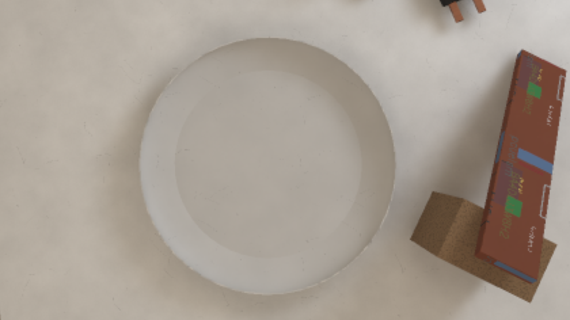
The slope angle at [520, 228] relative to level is 34°.
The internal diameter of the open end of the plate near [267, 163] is 219 mm.
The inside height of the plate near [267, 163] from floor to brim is 18 mm.
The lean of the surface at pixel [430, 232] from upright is 0°.
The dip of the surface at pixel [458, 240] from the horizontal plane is 0°.
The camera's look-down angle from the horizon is 89°.
